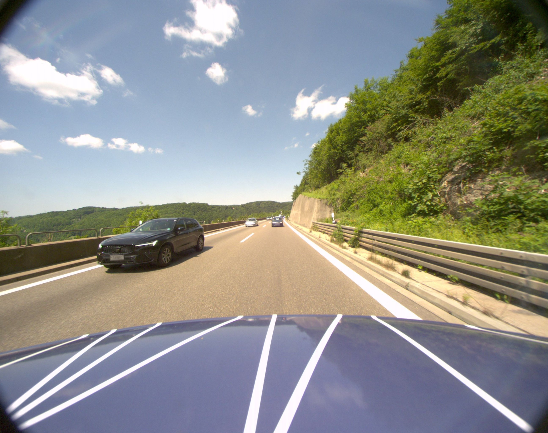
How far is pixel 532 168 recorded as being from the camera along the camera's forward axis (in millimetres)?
5202

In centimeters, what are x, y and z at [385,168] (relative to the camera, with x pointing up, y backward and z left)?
(380, -1460, -834)

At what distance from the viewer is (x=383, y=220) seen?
36.1ft

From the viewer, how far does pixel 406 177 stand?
1033 centimetres

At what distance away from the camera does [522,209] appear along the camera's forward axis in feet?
15.2

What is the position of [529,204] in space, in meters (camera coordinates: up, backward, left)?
(0.31, -4.33, -5.72)

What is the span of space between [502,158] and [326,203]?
13.0m

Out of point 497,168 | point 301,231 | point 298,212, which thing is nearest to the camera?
point 497,168

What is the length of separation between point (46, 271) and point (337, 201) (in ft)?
59.6

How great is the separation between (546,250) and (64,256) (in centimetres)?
1281

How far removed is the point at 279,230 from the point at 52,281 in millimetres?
17716

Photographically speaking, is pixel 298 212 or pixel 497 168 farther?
pixel 298 212

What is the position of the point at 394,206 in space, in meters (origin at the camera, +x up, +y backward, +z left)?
(0.69, -10.95, -6.78)

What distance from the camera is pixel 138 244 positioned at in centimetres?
569

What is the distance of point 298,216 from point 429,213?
2589cm

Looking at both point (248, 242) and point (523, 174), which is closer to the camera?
point (523, 174)

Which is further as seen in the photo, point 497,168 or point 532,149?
point 497,168

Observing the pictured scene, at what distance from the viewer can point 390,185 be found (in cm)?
1224

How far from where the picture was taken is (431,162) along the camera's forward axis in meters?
8.11

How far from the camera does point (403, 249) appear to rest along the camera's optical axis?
16.0 ft

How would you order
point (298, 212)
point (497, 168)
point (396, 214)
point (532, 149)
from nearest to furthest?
point (532, 149), point (497, 168), point (396, 214), point (298, 212)

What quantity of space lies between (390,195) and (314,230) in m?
6.90

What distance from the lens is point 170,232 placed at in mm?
7933
